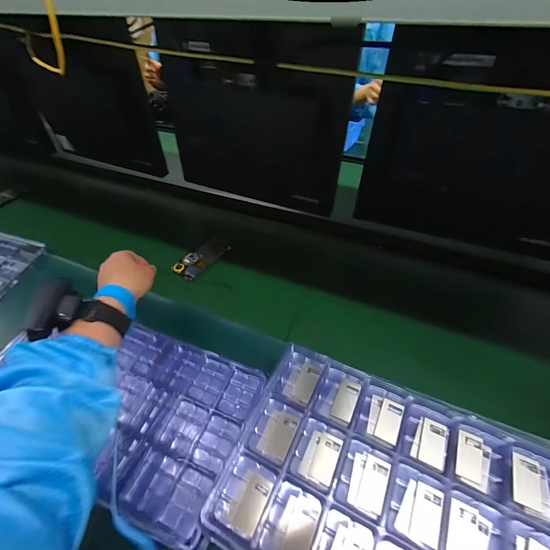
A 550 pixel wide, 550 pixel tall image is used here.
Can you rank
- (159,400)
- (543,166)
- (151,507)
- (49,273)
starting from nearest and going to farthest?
(151,507)
(159,400)
(543,166)
(49,273)

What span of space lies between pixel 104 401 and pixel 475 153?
1.928 ft

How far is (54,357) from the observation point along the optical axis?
27.3 cm

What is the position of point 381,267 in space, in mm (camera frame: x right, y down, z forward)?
(232, -14, 674)

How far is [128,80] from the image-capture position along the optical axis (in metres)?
0.651

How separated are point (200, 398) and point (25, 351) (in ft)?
0.675

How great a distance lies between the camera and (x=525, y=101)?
0.421m

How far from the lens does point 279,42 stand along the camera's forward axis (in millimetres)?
492

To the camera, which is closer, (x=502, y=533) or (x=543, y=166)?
(x=502, y=533)

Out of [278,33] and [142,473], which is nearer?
[142,473]

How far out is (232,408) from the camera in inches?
15.43

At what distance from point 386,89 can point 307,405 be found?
18.61 inches

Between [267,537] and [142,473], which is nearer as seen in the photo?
[267,537]

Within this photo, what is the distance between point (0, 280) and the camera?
597mm

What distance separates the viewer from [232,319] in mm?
526

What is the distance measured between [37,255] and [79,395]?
526 mm

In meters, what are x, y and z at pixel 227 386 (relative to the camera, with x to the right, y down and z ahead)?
(-0.066, 0.154, 0.410)

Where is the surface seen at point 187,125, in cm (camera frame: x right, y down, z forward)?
(-19.2, -32.2, 66.3)

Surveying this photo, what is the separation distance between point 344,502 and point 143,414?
0.861 ft

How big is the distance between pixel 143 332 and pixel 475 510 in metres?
0.446

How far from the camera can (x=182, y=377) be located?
419 millimetres

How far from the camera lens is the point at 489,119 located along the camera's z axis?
44.5 centimetres

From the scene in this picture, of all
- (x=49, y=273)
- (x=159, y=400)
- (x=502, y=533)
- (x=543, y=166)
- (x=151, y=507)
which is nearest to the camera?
(x=502, y=533)
